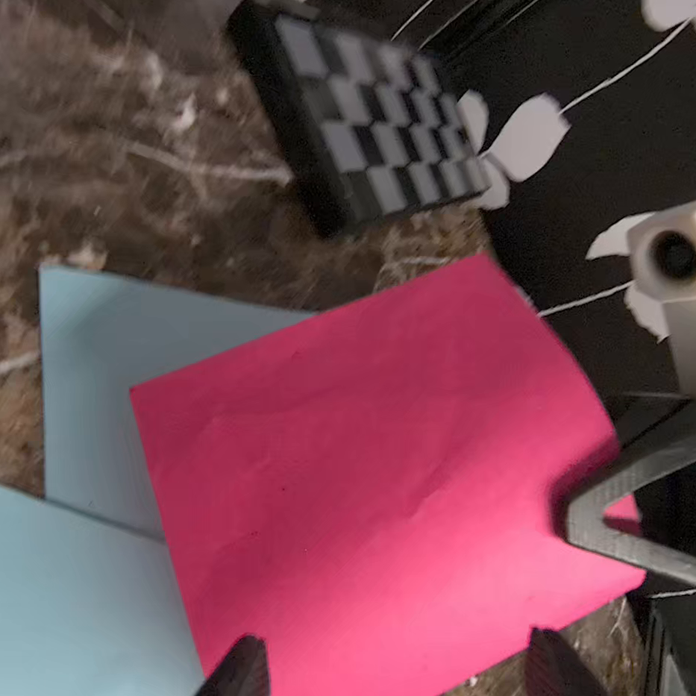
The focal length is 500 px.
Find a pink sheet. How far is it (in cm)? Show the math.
Position in the image: (366, 453)
Endpoints: (183, 595), (611, 429)
Size in the image = sqrt((611 - 183)^2 + (595 - 429)^2) = 459 px
True size: about 13.9 cm
Depth = focal length * true size / size in the image = 500 * 13.9 / 459 = 15.1 cm
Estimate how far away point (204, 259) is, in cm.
26.4
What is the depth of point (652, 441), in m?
0.165
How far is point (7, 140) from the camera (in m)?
0.204
